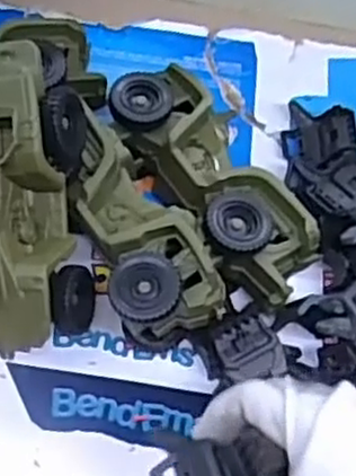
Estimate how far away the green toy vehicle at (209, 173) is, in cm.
56.7
